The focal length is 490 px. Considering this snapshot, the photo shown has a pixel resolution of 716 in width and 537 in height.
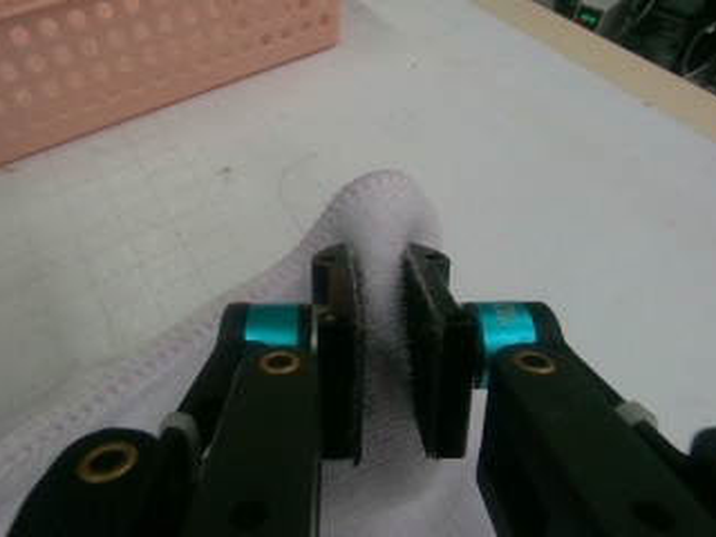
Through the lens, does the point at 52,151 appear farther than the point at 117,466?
Yes

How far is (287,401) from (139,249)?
21.0cm

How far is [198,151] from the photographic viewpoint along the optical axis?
0.945 ft

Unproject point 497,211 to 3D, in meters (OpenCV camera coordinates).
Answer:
(0.072, -0.030, 0.257)

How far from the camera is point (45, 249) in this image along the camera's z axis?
9.57 inches

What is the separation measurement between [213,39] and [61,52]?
0.289 feet

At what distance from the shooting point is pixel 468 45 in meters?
0.356

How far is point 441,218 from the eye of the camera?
0.254 m

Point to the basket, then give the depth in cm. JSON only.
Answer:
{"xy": [77, 68], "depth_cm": 26.6}

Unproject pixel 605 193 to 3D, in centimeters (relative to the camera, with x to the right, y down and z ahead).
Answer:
(13.0, -4.0, 26.4)

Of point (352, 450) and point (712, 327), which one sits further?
point (712, 327)

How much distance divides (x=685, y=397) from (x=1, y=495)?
0.246 meters

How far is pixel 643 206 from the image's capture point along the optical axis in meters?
0.259

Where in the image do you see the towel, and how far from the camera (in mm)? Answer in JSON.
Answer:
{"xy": [379, 224], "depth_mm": 135}

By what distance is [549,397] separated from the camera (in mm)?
64

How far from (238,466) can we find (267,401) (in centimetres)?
1.1

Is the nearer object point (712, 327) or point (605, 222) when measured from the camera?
point (712, 327)

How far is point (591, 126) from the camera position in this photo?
0.298 metres

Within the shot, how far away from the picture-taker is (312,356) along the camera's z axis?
0.233ft
